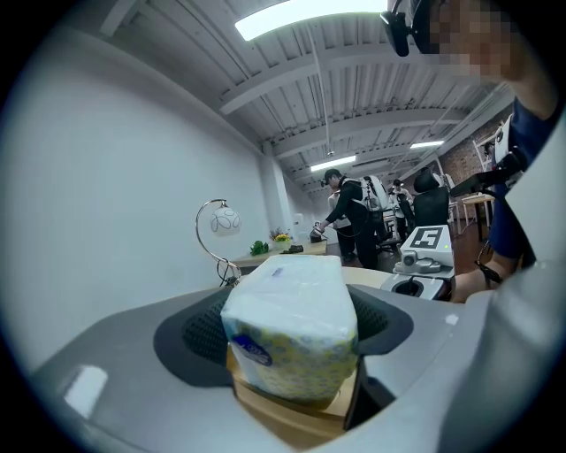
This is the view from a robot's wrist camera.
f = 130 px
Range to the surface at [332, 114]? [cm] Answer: Around 209.6 cm
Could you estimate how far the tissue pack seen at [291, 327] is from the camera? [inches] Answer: Around 2.1 in
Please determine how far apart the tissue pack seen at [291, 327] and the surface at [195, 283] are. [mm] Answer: Around 1283 mm
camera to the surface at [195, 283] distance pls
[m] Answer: Around 0.962 m
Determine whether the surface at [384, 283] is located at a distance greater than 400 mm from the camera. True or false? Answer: False
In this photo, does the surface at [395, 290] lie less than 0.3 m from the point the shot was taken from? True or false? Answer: True
